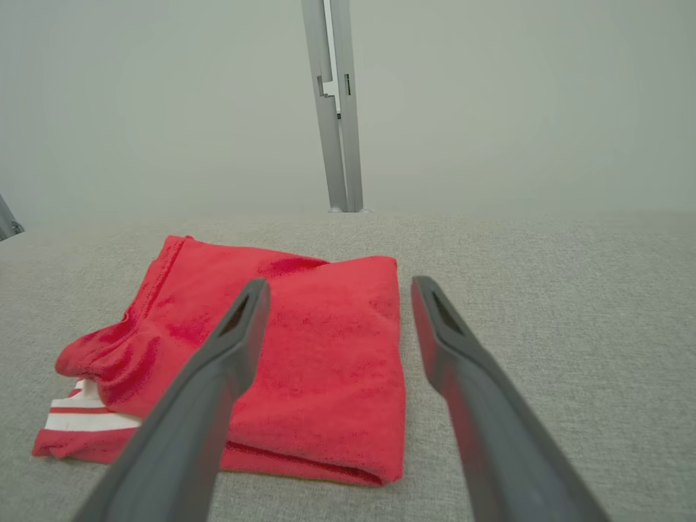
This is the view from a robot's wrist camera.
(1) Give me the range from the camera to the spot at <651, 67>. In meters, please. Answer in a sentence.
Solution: The spot at <651, 67> sits 0.558 meters from the camera.
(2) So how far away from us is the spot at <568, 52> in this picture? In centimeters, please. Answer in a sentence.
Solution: The distance from the camera to the spot at <568, 52> is 56.7 centimeters.
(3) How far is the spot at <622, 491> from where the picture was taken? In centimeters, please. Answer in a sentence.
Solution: Seen from the camera, the spot at <622, 491> lies at a depth of 17.0 centimeters.
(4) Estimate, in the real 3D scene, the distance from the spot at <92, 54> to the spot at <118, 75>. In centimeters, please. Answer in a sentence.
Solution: The distance from the spot at <92, 54> to the spot at <118, 75> is 6.7 centimeters.
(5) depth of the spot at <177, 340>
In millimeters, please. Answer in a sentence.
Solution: Seen from the camera, the spot at <177, 340> lies at a depth of 232 millimeters.
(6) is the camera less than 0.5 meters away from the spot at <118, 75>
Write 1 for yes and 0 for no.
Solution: 0
